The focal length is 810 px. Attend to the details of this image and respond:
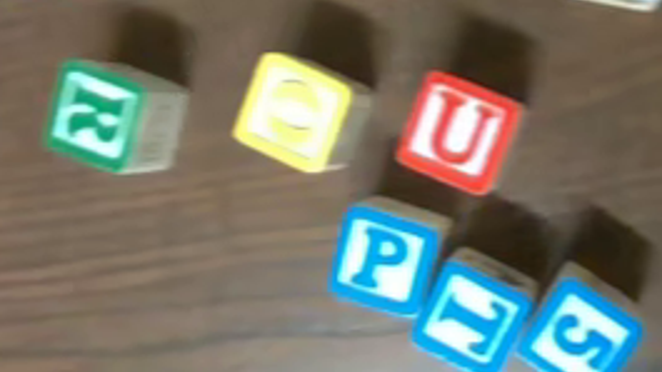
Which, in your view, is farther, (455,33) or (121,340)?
(121,340)

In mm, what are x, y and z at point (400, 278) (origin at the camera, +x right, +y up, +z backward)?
(22, -29, -256)

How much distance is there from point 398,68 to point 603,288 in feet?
0.333

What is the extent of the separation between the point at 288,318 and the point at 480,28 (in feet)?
0.405

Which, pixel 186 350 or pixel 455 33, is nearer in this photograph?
pixel 455 33

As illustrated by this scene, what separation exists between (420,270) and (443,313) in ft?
0.050

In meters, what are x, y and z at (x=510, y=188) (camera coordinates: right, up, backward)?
(0.062, -0.001, -0.273)

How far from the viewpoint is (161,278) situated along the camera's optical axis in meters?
0.315

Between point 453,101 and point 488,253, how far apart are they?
6.0 cm

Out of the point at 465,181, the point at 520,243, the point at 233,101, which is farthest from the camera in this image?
the point at 233,101

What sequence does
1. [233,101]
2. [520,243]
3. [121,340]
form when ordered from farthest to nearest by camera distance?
[121,340] > [233,101] > [520,243]

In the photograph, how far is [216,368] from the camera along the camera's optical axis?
0.311 metres

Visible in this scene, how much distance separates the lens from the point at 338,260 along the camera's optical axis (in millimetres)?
261

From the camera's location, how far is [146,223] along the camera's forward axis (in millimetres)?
314

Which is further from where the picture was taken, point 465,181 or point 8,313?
point 8,313

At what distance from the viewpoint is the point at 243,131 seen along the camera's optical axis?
0.268 metres

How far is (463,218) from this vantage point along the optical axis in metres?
0.279

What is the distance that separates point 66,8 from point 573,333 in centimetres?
21.2

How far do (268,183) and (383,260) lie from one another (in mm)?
62

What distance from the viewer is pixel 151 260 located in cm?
31.5

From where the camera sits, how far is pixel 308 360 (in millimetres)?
300

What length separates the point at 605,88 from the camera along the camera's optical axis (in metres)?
0.261

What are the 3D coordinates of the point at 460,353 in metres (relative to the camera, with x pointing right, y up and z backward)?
(0.041, -0.053, -0.251)
